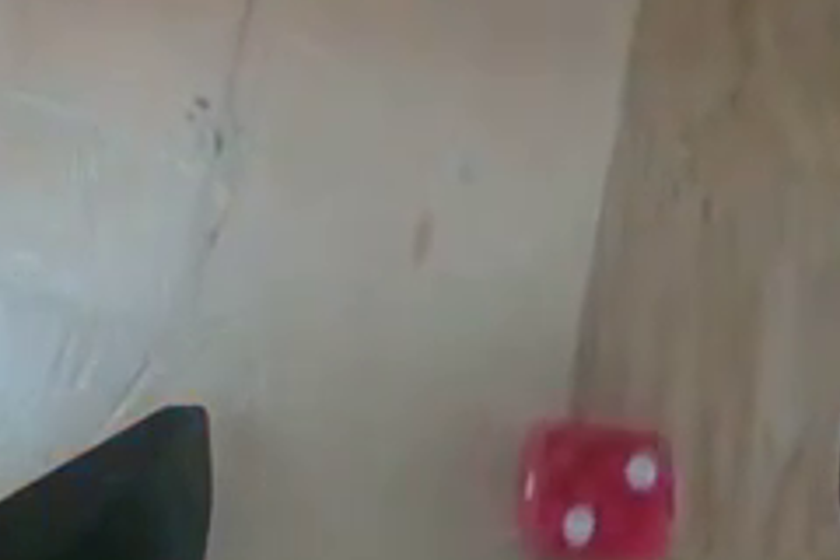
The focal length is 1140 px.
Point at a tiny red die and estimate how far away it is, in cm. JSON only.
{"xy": [593, 463], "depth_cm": 11.2}
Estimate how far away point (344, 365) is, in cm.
12.3
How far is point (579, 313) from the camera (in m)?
0.13
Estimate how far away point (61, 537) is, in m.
0.08
